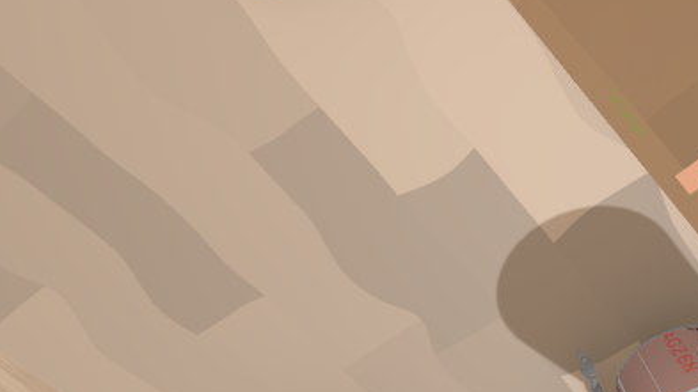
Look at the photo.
**Question:** what depth is point (485, 364) at
I need it in inches. Number only.
**Answer:** 9.8

**Question:** Which one is less deep in the scene, point (167, 77) or point (354, 288)?
**Answer:** point (167, 77)

**Question:** Checking: how far is point (121, 213) from my camera right now? I need it in inches. Number only.
**Answer:** 8.7

**Question:** Give me the depth of point (659, 360). I need it in inches. Number only.
**Answer:** 9.0

**Question:** So how far is point (121, 213) from point (68, 226)? I need it in inches. Number only.
**Answer:** 0.7

**Question:** Tell me the distance between the camera and point (357, 187). I need it in inches. Number only.
**Answer:** 8.5

